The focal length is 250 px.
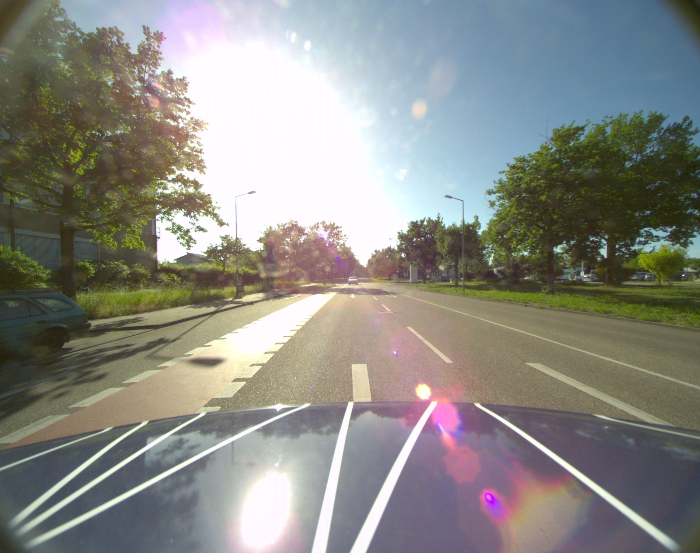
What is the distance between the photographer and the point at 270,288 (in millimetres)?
28582

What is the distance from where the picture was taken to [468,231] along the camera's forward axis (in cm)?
2603

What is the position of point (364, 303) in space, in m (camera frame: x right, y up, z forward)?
(0.78, -1.48, 15.13)

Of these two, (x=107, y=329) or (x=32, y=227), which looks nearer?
(x=107, y=329)

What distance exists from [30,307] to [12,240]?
16337 millimetres

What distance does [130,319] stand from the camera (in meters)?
10.2

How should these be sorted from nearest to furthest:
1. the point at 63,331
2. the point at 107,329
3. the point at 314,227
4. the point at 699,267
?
1. the point at 63,331
2. the point at 107,329
3. the point at 699,267
4. the point at 314,227

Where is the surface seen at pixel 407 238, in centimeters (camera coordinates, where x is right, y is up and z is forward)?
(816, 587, 3572)

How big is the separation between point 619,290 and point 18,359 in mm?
30409

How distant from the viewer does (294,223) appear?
43.8 meters

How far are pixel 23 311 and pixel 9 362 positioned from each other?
1364mm

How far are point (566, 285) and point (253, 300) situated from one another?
29258 millimetres

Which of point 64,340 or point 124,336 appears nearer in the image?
point 64,340

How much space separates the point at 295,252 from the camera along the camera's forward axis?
144 feet

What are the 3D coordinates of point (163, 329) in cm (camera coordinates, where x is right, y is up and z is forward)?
(-653, -175, 854)

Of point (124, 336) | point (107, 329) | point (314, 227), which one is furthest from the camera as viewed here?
point (314, 227)

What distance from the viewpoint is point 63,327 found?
575 cm

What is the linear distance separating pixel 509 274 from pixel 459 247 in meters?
10.9

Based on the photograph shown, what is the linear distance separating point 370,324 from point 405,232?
115 feet

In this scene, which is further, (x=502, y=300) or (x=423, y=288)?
(x=423, y=288)

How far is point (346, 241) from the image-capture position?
130ft

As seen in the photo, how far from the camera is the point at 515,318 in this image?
32.4 ft

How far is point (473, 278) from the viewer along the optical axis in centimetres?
4579
